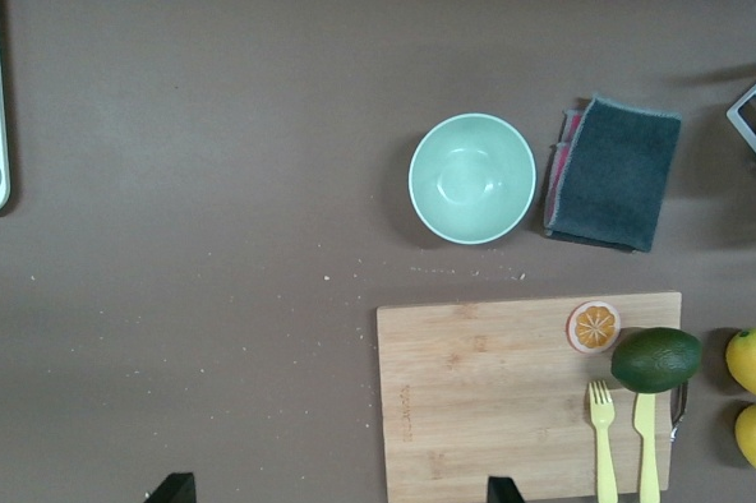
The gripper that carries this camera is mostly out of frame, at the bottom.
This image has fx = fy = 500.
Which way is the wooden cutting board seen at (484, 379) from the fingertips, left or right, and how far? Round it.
Approximately 13 centimetres right.
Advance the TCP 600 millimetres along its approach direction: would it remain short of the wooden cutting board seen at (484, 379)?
Nope.
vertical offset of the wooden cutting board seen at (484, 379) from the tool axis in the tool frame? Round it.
Go 6 centimetres down.
